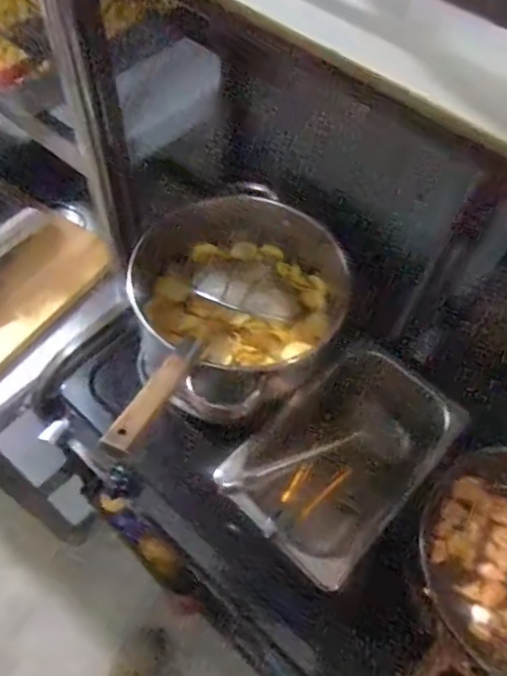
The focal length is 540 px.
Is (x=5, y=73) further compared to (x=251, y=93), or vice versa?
(x=251, y=93)

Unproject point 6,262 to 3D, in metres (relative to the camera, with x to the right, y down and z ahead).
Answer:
(-0.401, -0.123, 0.867)

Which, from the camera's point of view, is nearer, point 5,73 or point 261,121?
point 5,73

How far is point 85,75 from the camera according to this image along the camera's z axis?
542mm

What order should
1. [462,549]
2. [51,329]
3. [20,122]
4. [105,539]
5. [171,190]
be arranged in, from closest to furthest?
[462,549]
[20,122]
[171,190]
[51,329]
[105,539]

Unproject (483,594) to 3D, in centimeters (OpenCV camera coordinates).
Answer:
(24.2, 26.9, 57.2)

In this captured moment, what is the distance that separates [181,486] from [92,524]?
2.270 feet

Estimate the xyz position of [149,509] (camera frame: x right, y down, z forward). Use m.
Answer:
(-0.151, 0.249, 0.781)

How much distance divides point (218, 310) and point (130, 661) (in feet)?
3.232

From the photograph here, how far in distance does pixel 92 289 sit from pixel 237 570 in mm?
495

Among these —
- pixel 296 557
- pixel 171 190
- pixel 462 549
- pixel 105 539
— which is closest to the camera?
pixel 296 557

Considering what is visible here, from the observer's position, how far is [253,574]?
2.658 feet

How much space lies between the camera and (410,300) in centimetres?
84.2

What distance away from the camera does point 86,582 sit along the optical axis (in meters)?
1.325

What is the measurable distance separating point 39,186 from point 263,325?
0.551m

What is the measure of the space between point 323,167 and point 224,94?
0.597ft

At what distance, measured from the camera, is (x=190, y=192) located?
75.5 centimetres

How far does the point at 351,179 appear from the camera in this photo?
80.6 cm

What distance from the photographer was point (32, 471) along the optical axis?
3.048ft

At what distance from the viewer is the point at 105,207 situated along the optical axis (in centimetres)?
69.4

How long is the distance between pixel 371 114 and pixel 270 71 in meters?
0.156

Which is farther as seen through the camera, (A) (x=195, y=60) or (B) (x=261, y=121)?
(B) (x=261, y=121)

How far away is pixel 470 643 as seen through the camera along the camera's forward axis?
559 mm
